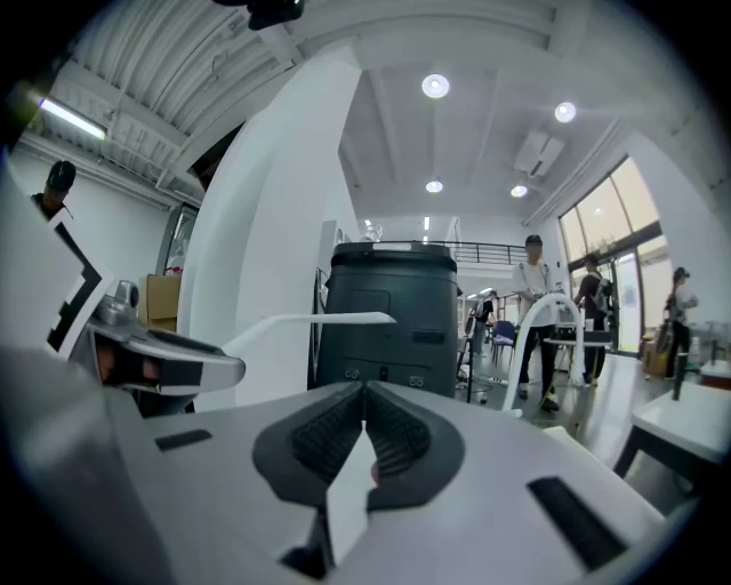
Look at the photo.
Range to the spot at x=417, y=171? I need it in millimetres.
around 4313 millimetres
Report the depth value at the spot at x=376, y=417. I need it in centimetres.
around 9.2 centimetres
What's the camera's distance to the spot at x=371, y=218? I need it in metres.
around 5.960 metres
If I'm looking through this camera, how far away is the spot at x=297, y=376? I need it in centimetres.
around 41.8 centimetres
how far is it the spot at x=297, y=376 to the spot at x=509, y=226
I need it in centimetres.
around 683.3 centimetres
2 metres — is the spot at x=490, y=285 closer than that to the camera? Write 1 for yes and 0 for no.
0
